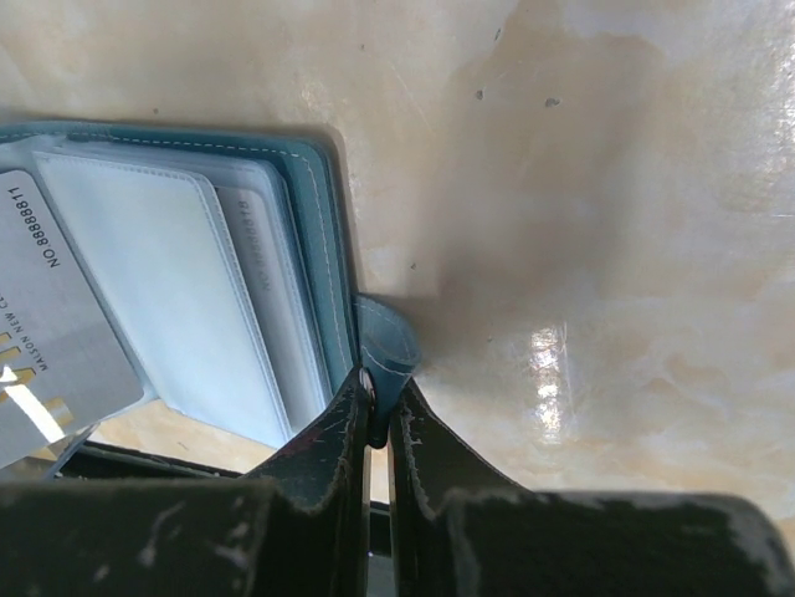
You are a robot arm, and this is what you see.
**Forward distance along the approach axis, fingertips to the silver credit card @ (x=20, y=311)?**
Roughly 1.6 cm ahead of the tips.

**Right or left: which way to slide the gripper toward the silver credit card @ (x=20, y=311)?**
For the silver credit card @ (x=20, y=311), it's left.

